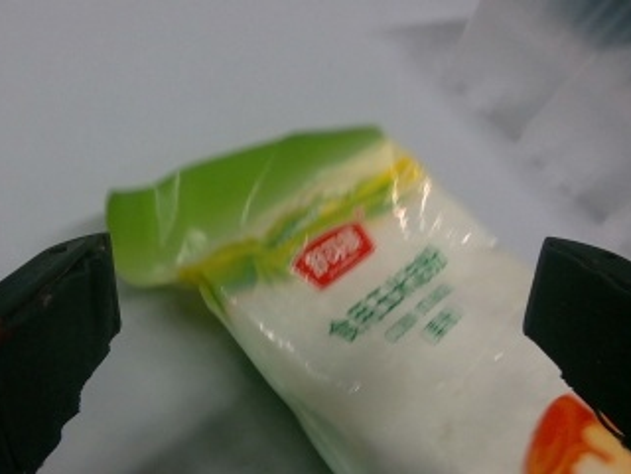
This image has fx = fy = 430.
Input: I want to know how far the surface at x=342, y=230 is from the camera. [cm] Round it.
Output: 18 centimeters.
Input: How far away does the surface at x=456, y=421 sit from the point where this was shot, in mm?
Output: 125 millimeters.
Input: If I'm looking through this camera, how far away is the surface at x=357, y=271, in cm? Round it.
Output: 17 centimeters.
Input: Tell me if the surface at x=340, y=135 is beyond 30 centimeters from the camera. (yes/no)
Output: No.
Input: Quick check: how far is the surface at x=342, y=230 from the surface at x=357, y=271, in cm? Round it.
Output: 2 centimeters.
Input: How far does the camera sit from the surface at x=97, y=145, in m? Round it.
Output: 0.18 meters.
